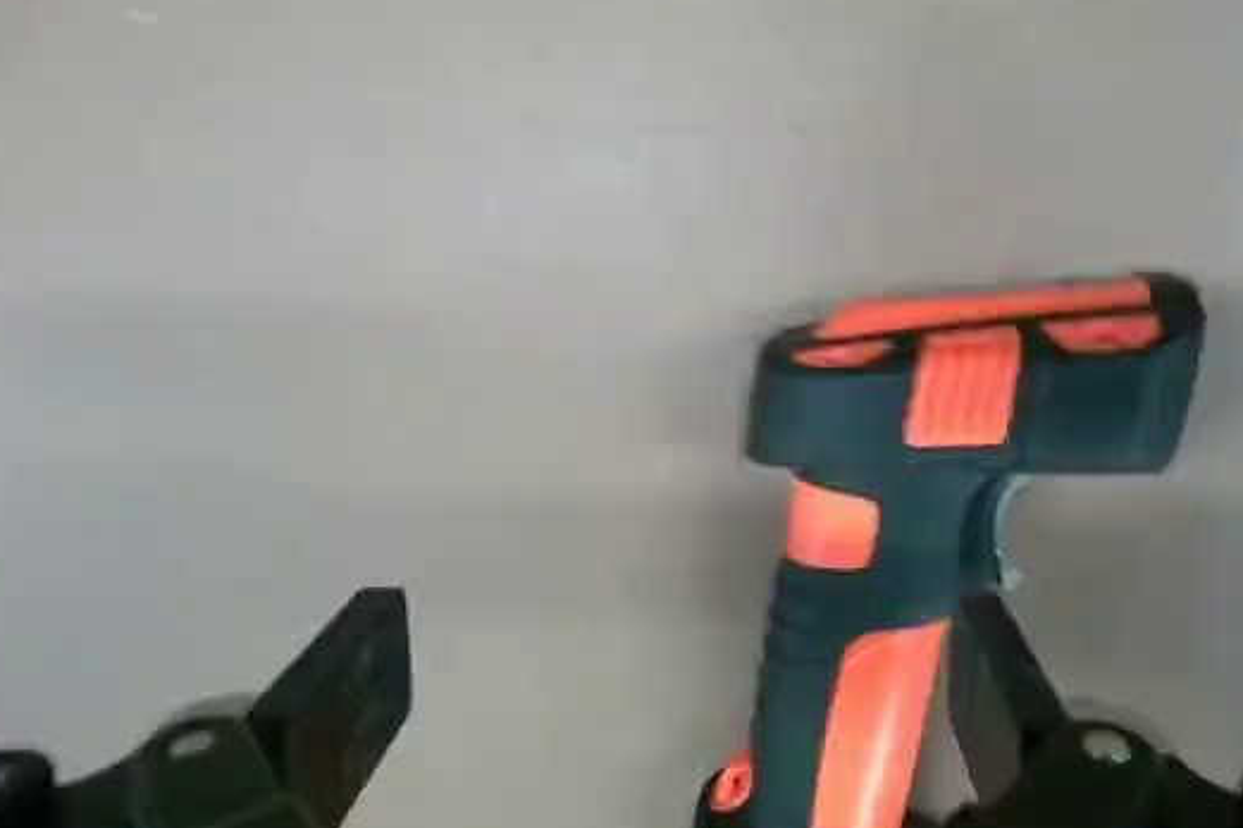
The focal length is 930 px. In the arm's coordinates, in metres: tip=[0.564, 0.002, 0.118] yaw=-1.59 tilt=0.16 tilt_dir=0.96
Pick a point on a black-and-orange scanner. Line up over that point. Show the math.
Black-and-orange scanner: pixel (879, 748)
Spot straight below the gripper: (766, 458)
Offset right in the picture ~ 0.033 m
Offset up in the picture ~ -0.064 m
Picture right, in the arm's axes = (cos(yaw), sin(yaw)) = (cos(-1.59), sin(-1.59)) = (-0.019, -1.000)
Picture up, in the arm's axes = (-sin(yaw), cos(yaw)) = (1.000, -0.019)
Move = offset right * picture right + offset up * picture up = 0.033 * (-0.019, -1.000) + (-0.064) * (1.000, -0.019) = (-0.065, -0.032) m
Goal = tip + move = (0.564, 0.002) + (-0.065, -0.032) = (0.499, -0.030) m
Length of the move = sqrt((-0.065)**2 + (-0.032)**2) = 0.072 m
Already lined up (within 0.02 m)? 0.072 >= 0.02, so no
